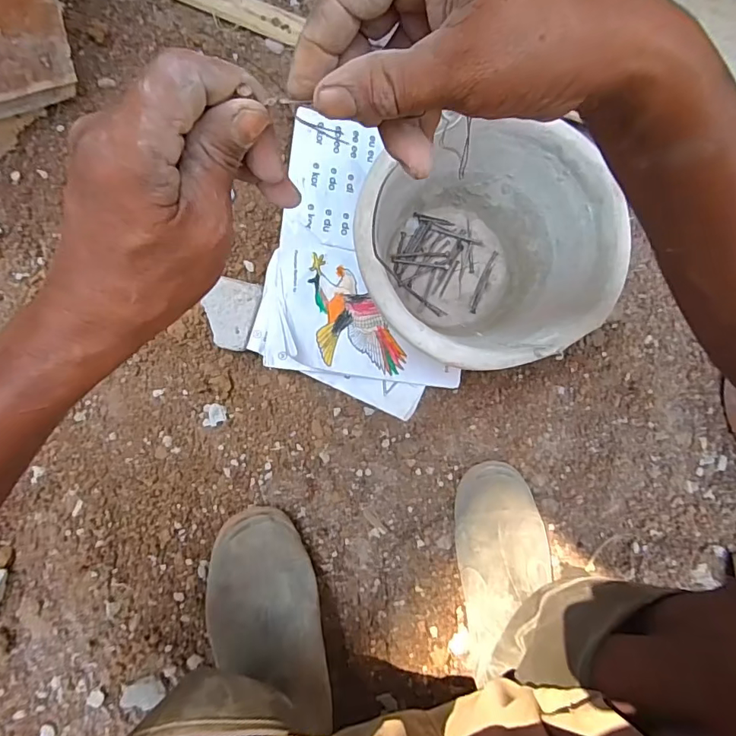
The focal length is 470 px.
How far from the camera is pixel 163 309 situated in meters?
0.205

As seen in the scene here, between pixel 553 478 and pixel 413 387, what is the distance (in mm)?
212

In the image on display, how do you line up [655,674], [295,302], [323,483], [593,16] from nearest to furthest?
[593,16], [655,674], [295,302], [323,483]

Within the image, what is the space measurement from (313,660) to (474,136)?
0.543m

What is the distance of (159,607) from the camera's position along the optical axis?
0.529 metres

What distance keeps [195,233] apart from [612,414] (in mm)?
567

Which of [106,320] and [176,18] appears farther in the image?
[176,18]

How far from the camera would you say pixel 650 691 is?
0.815ft

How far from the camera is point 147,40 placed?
0.517 m

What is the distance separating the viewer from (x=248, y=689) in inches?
13.42

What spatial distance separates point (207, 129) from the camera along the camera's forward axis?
190mm

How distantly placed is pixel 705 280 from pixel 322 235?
388 mm

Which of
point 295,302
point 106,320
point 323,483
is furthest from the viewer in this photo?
point 323,483

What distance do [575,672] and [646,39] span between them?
0.343m

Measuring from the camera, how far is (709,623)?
0.247 meters

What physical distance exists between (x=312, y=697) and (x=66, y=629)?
0.263 m

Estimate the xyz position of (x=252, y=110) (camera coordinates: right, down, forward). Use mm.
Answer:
(-48, -107, 188)

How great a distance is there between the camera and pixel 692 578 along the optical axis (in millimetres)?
620

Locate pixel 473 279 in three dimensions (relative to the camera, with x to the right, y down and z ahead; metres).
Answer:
(0.131, -0.112, 0.577)

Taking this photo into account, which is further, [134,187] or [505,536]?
[505,536]

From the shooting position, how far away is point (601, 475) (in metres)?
0.601

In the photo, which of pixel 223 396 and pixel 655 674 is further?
pixel 223 396

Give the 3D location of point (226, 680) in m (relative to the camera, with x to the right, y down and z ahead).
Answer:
(-0.097, 0.212, 0.346)
